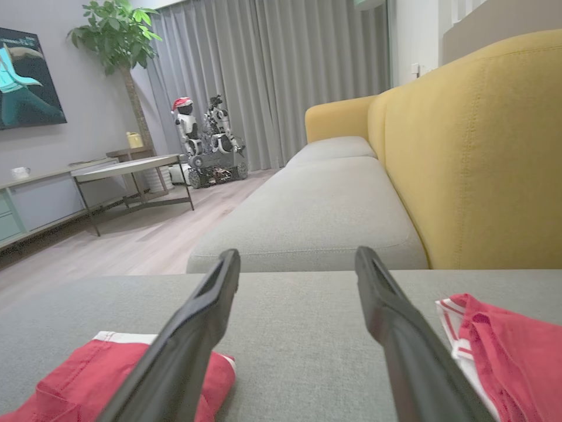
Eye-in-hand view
- Is the point at column 485, row 326 nearer to the camera than the yellow backrest at column 516, row 152, or the other way round? Reply in plain English.
- Between the yellow backrest at column 516, row 152 and the point at column 485, row 326, the one more in the foreground is the point at column 485, row 326.
- What is the depth value of the red garment at column 94, row 380? Use mm. Reply in plain English.
- In this image, the depth of the red garment at column 94, row 380 is roughly 229 mm.
- What distance separates the point at column 510, row 176 from the camera? Use mm. Reply in plain English.
- The point at column 510, row 176 has a depth from the camera of 429 mm.
- how far between the yellow backrest at column 516, row 152 and the red garment at column 94, row 380
Use mm. Reply in plain English.
- The Euclidean distance from the yellow backrest at column 516, row 152 to the red garment at column 94, row 380 measures 586 mm.
- What's the camera depth reading for the point at column 62, row 316? Use mm. Reply in plain English.
- The point at column 62, row 316 appears at a camera distance of 440 mm.
- what depth is the point at column 100, row 159 at
Use mm. Reply in plain English.
- From where the picture was taken, the point at column 100, row 159 is about 2813 mm away.
- What's the z-distance of the point at column 403, row 351 from the camera? Use mm. Reply in plain English.
- The camera sees the point at column 403, row 351 at a depth of 64 mm.
